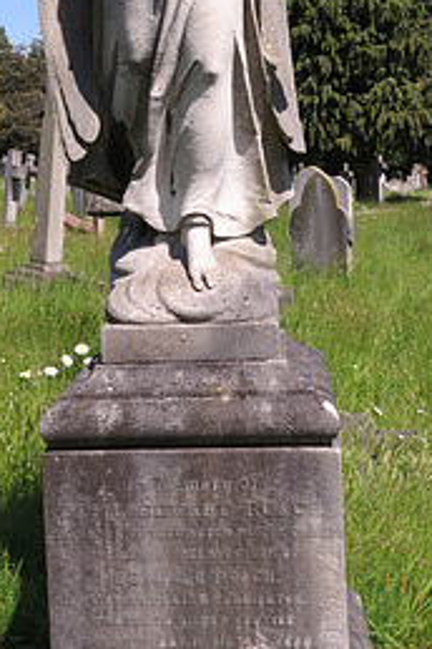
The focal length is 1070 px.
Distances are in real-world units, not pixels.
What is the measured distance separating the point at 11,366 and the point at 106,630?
3967mm

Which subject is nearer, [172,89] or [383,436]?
[172,89]

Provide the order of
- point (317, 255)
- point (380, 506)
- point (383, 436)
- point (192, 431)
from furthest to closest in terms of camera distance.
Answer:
point (317, 255)
point (383, 436)
point (380, 506)
point (192, 431)

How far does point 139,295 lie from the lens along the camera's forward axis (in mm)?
2826

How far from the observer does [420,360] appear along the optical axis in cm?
671

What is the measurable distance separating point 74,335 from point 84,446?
485cm

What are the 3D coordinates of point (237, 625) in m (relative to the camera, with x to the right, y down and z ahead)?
(0.05, 0.72, 2.75)

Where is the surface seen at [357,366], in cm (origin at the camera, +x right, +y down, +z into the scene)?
(84, 23, 650)

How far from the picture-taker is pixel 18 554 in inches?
157

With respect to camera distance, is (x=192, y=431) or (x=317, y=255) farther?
(x=317, y=255)

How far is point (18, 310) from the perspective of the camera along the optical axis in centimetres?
873

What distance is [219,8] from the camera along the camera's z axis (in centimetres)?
275

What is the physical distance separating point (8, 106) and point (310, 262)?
4227 cm

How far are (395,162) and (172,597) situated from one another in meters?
29.6

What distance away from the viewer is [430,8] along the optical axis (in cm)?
3036

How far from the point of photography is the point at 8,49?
57.2 m

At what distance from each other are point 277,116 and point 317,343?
4129 millimetres

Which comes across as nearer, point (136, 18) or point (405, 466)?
point (136, 18)

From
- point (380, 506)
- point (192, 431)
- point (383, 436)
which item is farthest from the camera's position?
point (383, 436)

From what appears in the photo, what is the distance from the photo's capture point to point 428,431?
18.4ft

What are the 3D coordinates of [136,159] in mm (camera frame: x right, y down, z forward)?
(-231, -480, 3099)

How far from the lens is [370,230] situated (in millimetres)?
19247

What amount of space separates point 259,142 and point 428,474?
2201 mm
